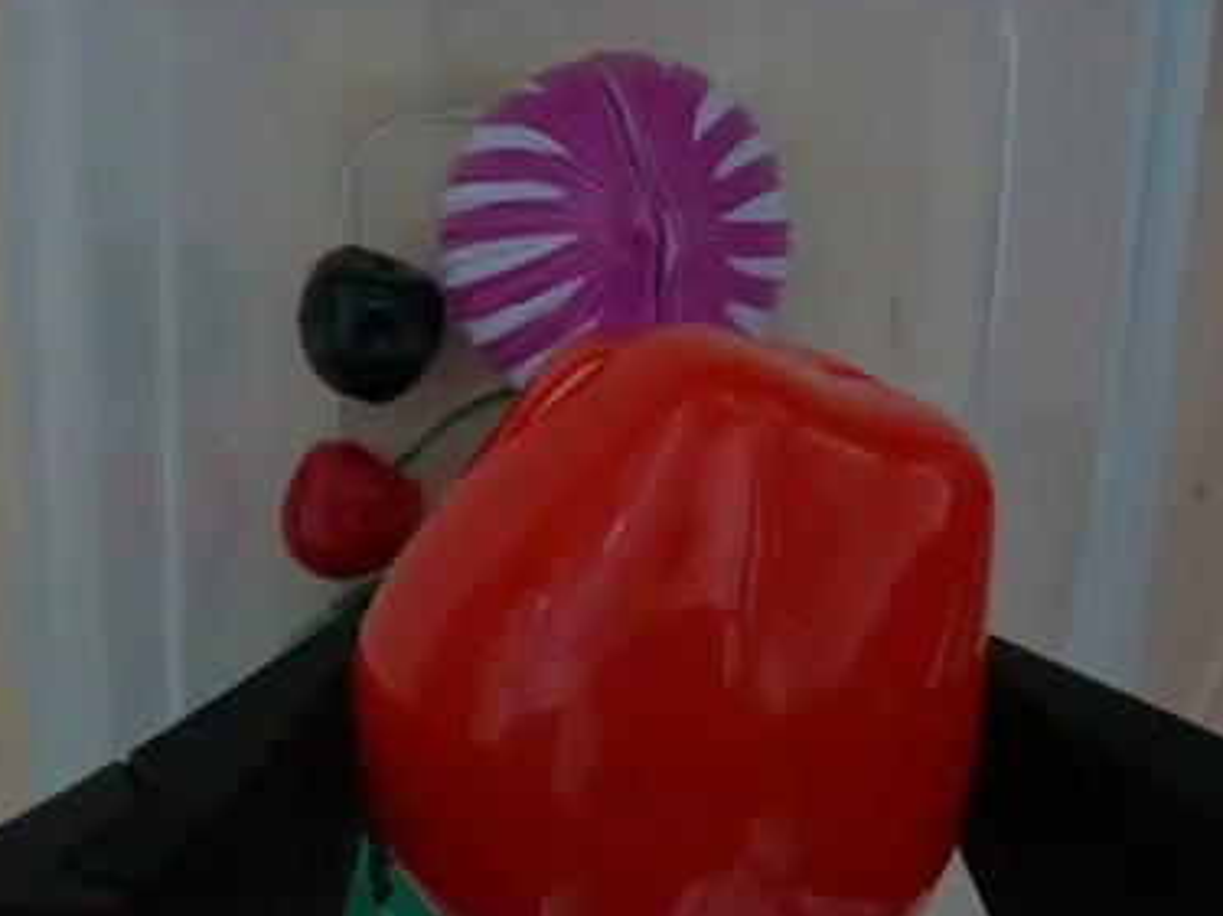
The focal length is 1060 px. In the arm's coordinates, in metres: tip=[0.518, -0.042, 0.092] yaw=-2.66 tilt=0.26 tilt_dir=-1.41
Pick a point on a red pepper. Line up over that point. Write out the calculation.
Red pepper: at (676, 673)
Going straight down, the gripper lands at: (656, 686)
Gap right in the image ~ -0.005 m
Gap up in the image ~ 0.010 m
Image right, in the arm's axes = (cos(yaw), sin(yaw)) = (cos(-2.66), sin(-2.66)) = (-0.886, -0.463)
Image up, in the arm's axes = (-sin(yaw), cos(yaw)) = (0.463, -0.886)
Move = gap right * image right + gap up * image up = -0.005 * (-0.886, -0.463) + 0.010 * (0.463, -0.886) = (0.009, -0.007) m
Target = tip + move = (0.518, -0.042) + (0.009, -0.007) = (0.527, -0.049) m
Distance to move = sqrt(0.009**2 + (-0.007)**2) = 0.011 m
Already lined up (within 0.02 m)? 0.011 < 0.02, so yes
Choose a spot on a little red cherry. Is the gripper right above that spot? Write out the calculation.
Little red cherry: at (347, 506)
Going straight down, the gripper lands at: (656, 686)
Gap right in the image ~ -0.040 m
Gap up in the image ~ 0.012 m
Image right, in the arm's axes = (cos(yaw), sin(yaw)) = (cos(-2.66), sin(-2.66)) = (-0.886, -0.463)
Image up, in the arm's axes = (-sin(yaw), cos(yaw)) = (0.463, -0.886)
Move = gap right * image right + gap up * image up = -0.040 * (-0.886, -0.463) + 0.012 * (0.463, -0.886) = (0.041, 0.008) m
Target = tip + move = (0.518, -0.042) + (0.041, 0.008) = (0.559, -0.034) m
Distance to move = sqrt(0.041**2 + 0.008**2) = 0.042 m
Lined up (within 0.02 m)? 0.042 >= 0.02, so no
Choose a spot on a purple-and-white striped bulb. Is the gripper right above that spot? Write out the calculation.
Purple-and-white striped bulb: at (618, 203)
Going straight down, the gripper lands at: (656, 686)
Gap right in the image ~ 0.001 m
Gap up in the image ~ 0.056 m
Image right, in the arm's axes = (cos(yaw), sin(yaw)) = (cos(-2.66), sin(-2.66)) = (-0.886, -0.463)
Image up, in the arm's axes = (-sin(yaw), cos(yaw)) = (0.463, -0.886)
Move = gap right * image right + gap up * image up = 0.001 * (-0.886, -0.463) + 0.056 * (0.463, -0.886) = (0.025, -0.050) m
Target = tip + move = (0.518, -0.042) + (0.025, -0.050) = (0.543, -0.092) m
Distance to move = sqrt(0.025**2 + (-0.050)**2) = 0.056 m
Lined up (within 0.02 m)? 0.056 >= 0.02, so no
